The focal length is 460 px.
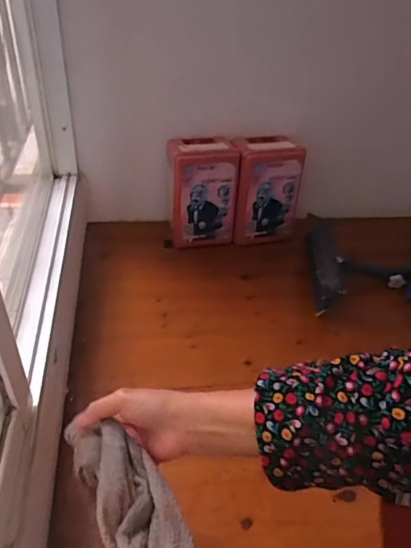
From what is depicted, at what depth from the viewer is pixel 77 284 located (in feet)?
2.860

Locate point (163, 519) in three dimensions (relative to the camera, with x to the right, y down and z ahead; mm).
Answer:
(-33, 193, 345)

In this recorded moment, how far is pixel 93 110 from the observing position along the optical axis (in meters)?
0.953

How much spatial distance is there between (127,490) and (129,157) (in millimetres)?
823

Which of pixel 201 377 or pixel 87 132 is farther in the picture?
pixel 87 132

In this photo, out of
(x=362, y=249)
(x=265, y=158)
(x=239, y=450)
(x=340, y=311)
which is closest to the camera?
(x=239, y=450)

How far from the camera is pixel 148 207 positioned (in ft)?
3.903

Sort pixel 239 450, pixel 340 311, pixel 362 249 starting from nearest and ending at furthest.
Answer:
pixel 239 450
pixel 340 311
pixel 362 249

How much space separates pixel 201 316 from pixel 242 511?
374 mm

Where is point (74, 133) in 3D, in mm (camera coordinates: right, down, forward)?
(-282, -299, 1008)

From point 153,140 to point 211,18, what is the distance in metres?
0.522

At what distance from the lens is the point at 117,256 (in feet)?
3.348

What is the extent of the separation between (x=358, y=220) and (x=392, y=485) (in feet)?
3.061

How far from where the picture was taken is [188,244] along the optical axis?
1053 mm

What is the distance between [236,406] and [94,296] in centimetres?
56.5

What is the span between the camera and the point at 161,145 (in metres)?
1.022

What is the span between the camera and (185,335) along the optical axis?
82.4cm

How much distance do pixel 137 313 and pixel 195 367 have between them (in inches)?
6.57

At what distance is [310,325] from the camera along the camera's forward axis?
871mm

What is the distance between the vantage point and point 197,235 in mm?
1043

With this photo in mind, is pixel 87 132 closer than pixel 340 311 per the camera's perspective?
No

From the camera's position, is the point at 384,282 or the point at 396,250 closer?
the point at 384,282

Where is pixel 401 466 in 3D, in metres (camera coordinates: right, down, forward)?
(0.147, 0.145, 0.339)
